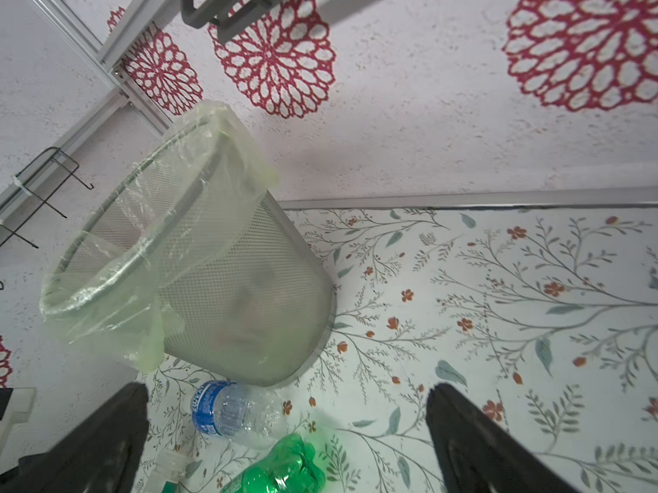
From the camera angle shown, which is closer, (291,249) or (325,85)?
(291,249)

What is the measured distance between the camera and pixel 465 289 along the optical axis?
0.38 m

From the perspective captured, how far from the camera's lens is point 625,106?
33.4 cm

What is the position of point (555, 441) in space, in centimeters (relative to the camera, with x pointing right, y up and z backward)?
(18.5, -15.1, -27.9)

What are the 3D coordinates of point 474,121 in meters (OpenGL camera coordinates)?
(0.183, 0.151, -0.400)

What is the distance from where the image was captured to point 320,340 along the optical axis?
423 millimetres

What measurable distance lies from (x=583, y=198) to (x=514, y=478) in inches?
16.82

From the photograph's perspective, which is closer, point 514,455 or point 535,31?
point 514,455

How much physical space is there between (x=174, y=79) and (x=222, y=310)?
1.608 feet

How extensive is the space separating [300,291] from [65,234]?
0.53 meters

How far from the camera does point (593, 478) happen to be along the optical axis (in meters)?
0.26

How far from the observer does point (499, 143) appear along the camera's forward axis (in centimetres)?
41.2

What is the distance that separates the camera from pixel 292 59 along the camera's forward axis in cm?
41.5

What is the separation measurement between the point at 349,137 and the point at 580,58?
27.5 cm

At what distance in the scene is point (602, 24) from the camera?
11.38 inches

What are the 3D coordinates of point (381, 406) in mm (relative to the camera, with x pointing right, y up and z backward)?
(57, -169, -351)

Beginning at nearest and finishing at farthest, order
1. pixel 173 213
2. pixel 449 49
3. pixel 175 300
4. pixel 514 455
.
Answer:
pixel 514 455 → pixel 173 213 → pixel 175 300 → pixel 449 49

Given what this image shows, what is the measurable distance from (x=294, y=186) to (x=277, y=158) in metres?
0.08

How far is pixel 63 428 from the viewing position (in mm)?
562

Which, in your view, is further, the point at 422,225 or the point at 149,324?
the point at 422,225

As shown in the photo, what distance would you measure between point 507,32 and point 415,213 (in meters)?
0.23

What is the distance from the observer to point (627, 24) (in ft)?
0.93

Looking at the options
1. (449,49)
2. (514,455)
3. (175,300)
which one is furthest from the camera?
(449,49)
